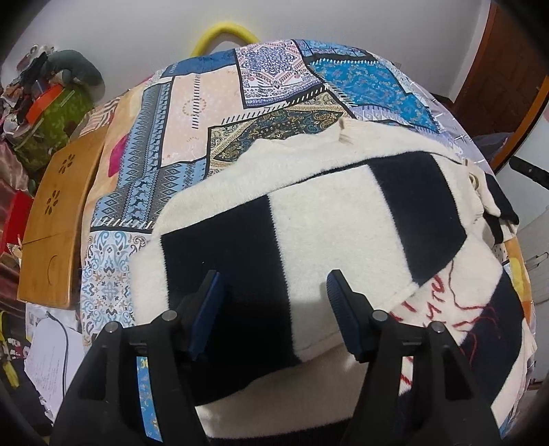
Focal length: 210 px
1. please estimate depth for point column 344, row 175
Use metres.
0.178
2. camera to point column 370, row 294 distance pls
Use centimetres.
13.0
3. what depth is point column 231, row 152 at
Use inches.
12.5
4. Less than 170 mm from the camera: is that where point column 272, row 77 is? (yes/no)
No.
